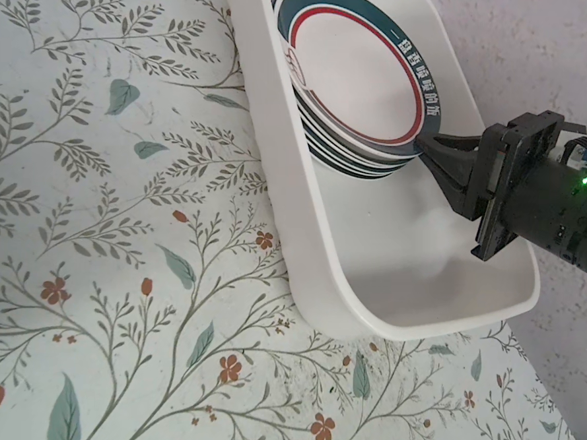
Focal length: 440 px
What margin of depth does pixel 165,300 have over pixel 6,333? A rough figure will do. 2 in
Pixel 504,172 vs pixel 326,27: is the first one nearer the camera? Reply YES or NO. YES
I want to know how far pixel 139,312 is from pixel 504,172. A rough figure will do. 10 in
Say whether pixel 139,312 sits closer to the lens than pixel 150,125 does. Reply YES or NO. YES
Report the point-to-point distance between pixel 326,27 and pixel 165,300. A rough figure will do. 10 in
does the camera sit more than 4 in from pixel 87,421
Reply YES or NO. YES
